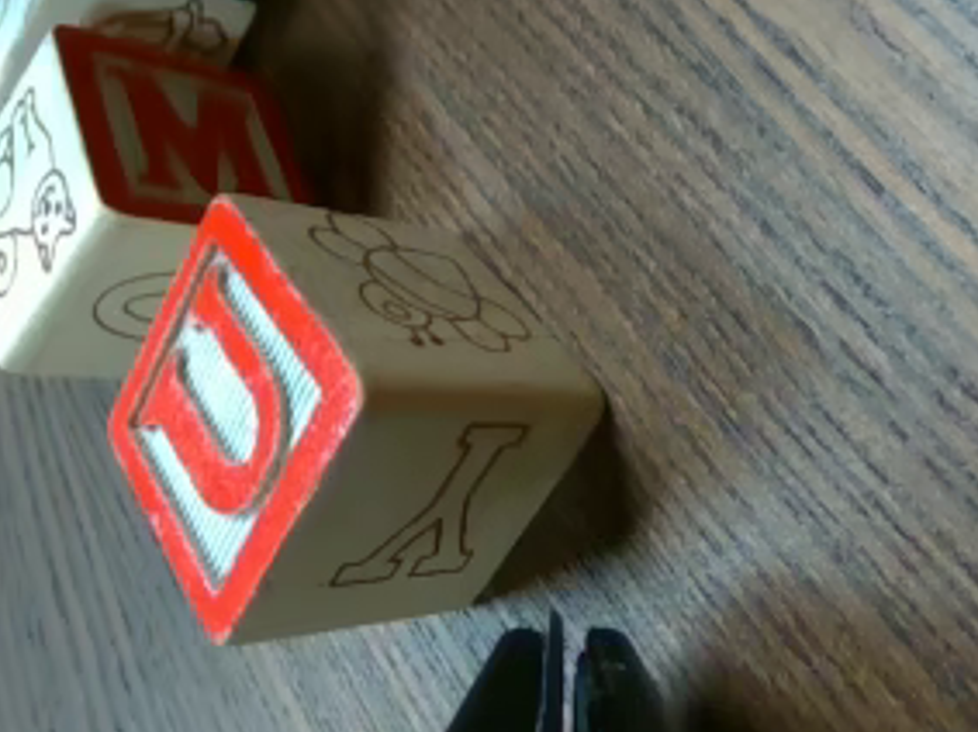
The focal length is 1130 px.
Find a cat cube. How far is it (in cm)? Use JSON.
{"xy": [357, 409], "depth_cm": 8.7}
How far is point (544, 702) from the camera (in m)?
0.079
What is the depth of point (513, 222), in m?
0.120
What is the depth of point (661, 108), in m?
0.108
